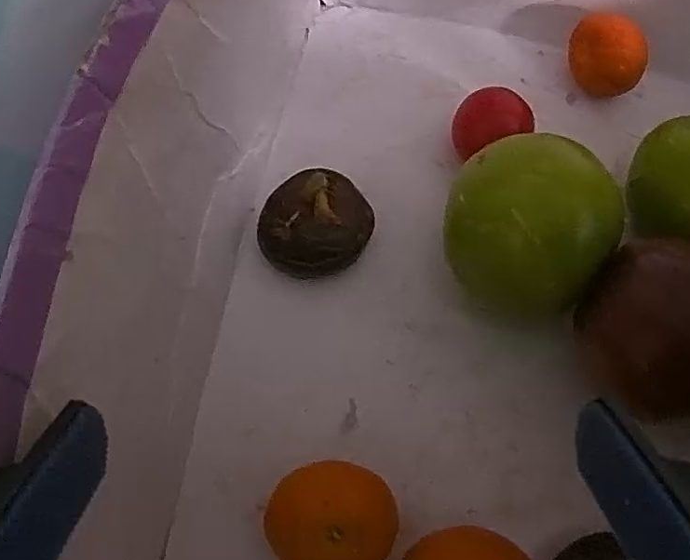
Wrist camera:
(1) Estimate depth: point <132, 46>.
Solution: Roughly 12.5 cm.
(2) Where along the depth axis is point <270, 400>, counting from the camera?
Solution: I'd say 20.2 cm.
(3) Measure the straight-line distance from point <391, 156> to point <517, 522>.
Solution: I get 15.2 cm.
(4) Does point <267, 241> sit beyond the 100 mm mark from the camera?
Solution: Yes.
